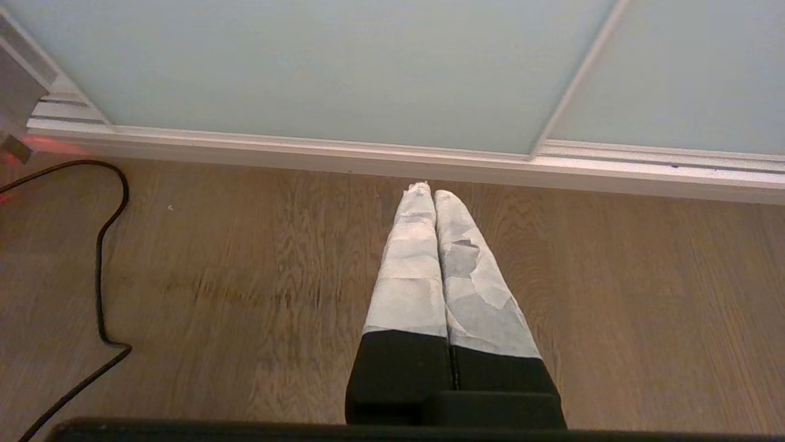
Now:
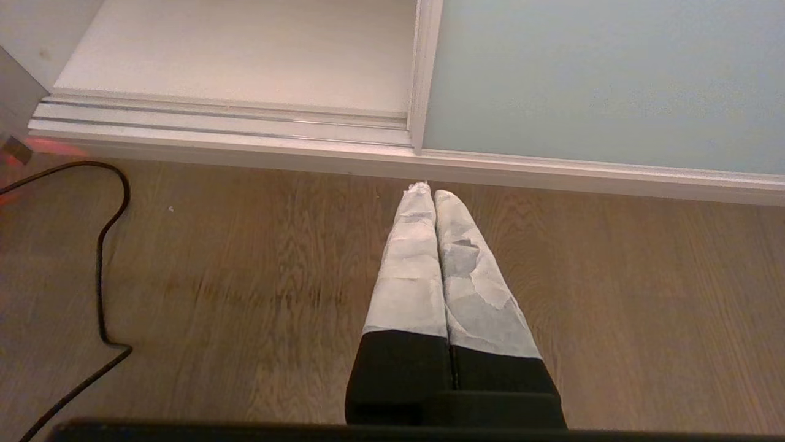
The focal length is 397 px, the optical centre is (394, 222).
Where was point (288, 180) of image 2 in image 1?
[288, 179]
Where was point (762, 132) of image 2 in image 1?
[762, 130]
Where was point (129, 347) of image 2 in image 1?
[128, 346]
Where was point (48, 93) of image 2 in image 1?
[47, 92]
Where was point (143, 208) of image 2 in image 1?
[143, 207]
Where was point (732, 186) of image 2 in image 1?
[732, 185]
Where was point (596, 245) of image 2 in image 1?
[596, 244]
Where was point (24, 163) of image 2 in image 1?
[23, 162]
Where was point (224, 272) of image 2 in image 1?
[224, 271]
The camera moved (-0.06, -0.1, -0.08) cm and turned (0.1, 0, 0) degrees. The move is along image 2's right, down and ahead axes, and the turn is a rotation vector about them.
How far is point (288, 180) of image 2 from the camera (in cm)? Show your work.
Same point in image 1: (288, 179)
Lens distortion: small
With the camera's turn undone = (288, 179) rotated by (-0.1, 0, 0) degrees = (288, 180)
Disparity in x = 288 - 288 = 0 px, too small to triangulate
Estimated depth: about 82.9 cm
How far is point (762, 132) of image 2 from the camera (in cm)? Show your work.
Same point in image 1: (762, 130)
Lens distortion: small
With the camera's turn undone = (762, 130) rotated by (-0.1, 0, 0) degrees = (762, 131)
Disparity in y = 131 - 132 = -1 px, too small to triangulate
Estimated depth: about 69.1 cm
